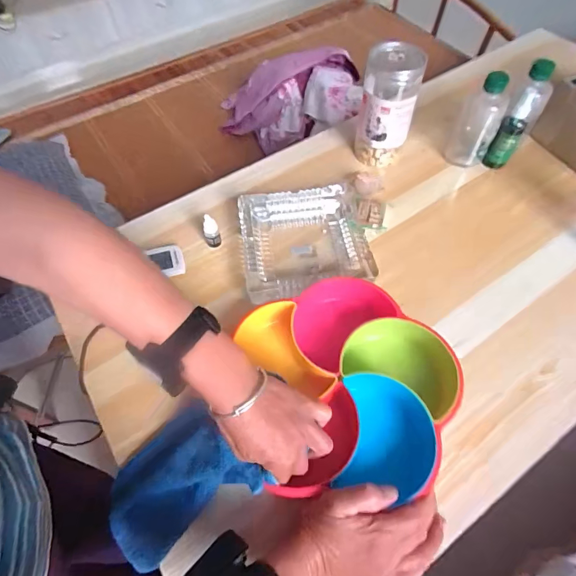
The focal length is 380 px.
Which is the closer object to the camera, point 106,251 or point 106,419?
point 106,251

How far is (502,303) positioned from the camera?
1.748 feet

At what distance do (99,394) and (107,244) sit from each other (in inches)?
10.57

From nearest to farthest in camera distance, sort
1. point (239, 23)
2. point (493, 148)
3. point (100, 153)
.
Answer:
point (493, 148) → point (100, 153) → point (239, 23)

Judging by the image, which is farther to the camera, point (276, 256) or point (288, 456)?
point (276, 256)

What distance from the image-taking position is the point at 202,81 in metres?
1.40

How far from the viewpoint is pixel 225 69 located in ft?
4.74

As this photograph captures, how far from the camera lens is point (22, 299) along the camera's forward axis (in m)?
0.87

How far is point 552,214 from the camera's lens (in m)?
0.61

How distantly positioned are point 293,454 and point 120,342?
0.28 meters

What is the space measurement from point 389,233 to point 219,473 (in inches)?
16.14

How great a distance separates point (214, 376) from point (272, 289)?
20.1 cm

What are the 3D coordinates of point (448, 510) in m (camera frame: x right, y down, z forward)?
(0.167, 0.232, 0.399)

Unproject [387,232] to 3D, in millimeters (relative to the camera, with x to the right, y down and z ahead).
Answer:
(154, -85, 594)

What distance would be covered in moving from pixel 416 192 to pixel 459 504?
462 mm

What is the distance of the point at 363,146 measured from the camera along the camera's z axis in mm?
664

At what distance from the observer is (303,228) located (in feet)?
1.97

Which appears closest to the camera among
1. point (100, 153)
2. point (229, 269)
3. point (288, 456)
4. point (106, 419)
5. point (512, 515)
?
point (288, 456)

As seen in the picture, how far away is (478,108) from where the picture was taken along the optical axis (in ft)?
2.29

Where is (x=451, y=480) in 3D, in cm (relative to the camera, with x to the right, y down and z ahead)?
(17.7, 20.9, 41.6)

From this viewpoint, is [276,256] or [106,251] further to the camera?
[276,256]

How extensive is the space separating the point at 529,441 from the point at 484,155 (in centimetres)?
46.1

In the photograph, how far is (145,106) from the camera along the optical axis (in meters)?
1.39
